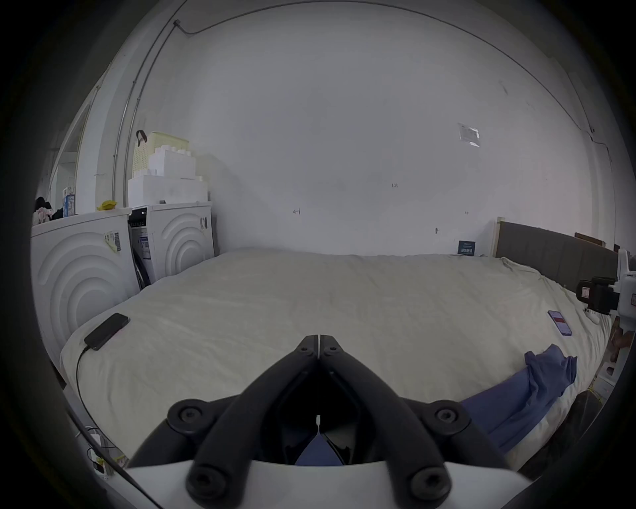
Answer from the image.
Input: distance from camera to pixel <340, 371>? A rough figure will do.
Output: The camera is 3 inches from pixel <340, 371>.
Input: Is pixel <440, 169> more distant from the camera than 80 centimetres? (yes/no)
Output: Yes.
